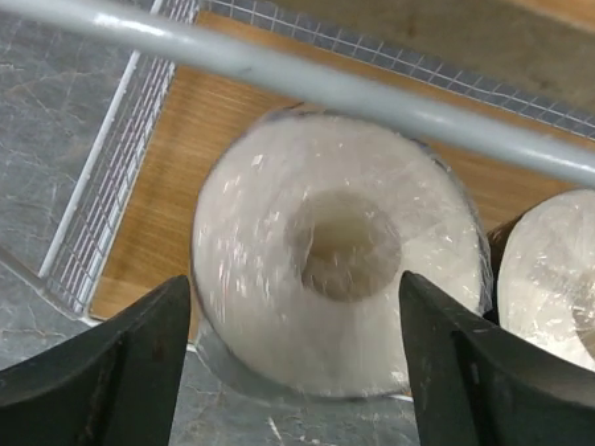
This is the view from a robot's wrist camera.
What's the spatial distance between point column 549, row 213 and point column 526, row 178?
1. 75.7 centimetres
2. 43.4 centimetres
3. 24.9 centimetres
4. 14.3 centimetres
4
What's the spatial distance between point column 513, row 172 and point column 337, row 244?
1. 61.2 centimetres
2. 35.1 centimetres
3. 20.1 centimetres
3
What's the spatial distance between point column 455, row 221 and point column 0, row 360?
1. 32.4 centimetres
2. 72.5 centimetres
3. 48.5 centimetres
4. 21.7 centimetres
4
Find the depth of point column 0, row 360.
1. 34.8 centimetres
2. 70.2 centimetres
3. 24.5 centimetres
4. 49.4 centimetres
3
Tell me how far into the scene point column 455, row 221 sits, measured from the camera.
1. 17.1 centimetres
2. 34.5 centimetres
1
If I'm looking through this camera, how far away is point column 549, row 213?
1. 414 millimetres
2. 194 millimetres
2
